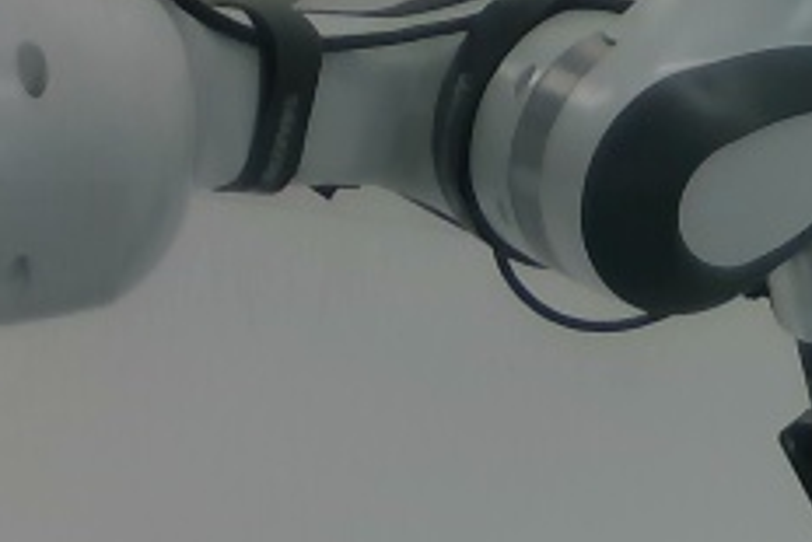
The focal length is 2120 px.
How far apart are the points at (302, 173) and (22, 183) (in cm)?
19.9
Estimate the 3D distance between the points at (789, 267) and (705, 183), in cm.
10.3
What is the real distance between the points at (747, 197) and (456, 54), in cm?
12.9
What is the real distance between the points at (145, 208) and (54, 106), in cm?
4.1
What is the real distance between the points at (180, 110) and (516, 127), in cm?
15.4
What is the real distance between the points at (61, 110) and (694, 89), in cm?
21.9
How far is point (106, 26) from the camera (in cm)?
57.9
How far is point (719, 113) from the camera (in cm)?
70.1
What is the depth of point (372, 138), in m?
0.766
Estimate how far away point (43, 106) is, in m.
0.559
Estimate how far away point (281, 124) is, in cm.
73.4
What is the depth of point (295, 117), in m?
0.738
